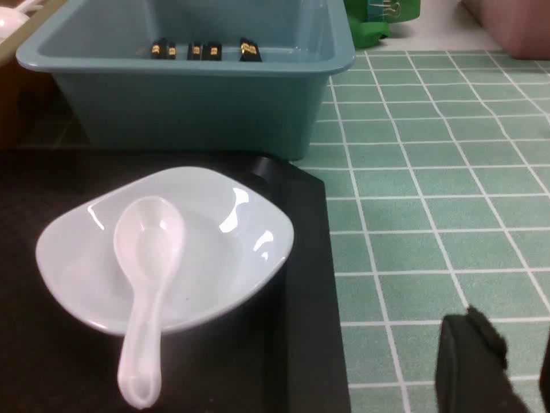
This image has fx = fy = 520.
What's the camera's distance to the surface at (x=77, y=133) in millimeters? Answer: Roughly 441 millimeters
What's the camera's distance to the surface at (x=6, y=289) in millimeters? Answer: Roughly 305 millimeters
What's the camera's distance to the surface at (x=494, y=228) in millimeters? Answer: Roughly 340 millimeters
What's the camera's distance to the surface at (x=82, y=162) in millimeters? Answer: Roughly 398 millimeters
What's the camera's distance to the surface at (x=428, y=110) in millimeters? Answer: Roughly 471 millimeters
What's the camera's distance to the surface at (x=423, y=281) in millimeters? Answer: Roughly 305 millimeters
How much is the distance from the surface at (x=77, y=133) to the surface at (x=428, y=110) in millimeters? Answer: Roughly 304 millimeters
what depth is the surface at (x=113, y=291) at
(in millimeters) Answer: Roughly 279 millimeters
